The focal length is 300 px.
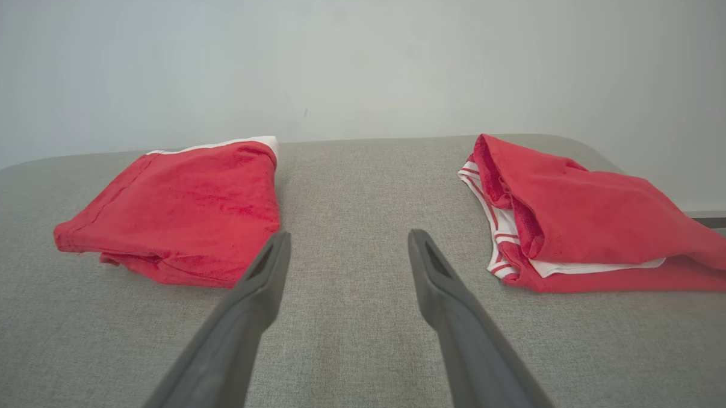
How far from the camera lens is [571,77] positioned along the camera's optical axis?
0.574 m

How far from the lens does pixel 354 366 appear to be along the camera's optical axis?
0.613ft

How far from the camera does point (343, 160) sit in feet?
1.338

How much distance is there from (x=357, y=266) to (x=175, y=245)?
14.2 centimetres

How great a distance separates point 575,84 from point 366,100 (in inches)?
15.78

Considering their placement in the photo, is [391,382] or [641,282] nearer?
[391,382]

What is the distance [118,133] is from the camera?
64.8 centimetres

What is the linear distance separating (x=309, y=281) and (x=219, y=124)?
532 mm

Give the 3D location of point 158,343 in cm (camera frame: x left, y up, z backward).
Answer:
(15.2, -10.3, -20.4)

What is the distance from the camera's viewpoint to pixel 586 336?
0.195 m

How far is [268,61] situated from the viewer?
0.572 m

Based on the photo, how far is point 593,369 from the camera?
7.07 inches

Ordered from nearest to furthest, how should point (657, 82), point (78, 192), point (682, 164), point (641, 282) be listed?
point (641, 282)
point (78, 192)
point (657, 82)
point (682, 164)

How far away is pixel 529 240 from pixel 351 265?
0.147m

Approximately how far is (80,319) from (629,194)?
1.589ft

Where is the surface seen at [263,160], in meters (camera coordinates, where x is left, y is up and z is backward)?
(0.099, 0.043, -0.297)

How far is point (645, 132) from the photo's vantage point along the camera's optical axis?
618mm

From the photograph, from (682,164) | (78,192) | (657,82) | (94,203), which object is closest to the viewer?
(94,203)

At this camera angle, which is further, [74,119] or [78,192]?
[74,119]

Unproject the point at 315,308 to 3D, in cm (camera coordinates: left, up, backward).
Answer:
(3.6, -8.0, -22.0)

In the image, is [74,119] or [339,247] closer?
[339,247]

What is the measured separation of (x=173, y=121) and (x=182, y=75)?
0.104 meters

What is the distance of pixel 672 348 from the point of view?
0.186m
